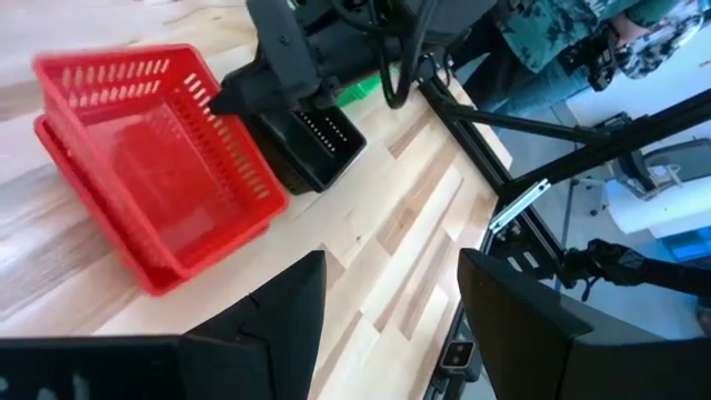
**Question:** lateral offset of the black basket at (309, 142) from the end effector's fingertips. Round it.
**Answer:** 0.08 m left

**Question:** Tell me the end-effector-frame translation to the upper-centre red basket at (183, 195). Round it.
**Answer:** 0.18 m left, then 0.06 m down, then 0.23 m forward

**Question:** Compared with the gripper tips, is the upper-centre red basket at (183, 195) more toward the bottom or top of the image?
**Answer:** top

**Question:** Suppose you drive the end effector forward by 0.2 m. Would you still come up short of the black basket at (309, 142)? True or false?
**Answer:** true

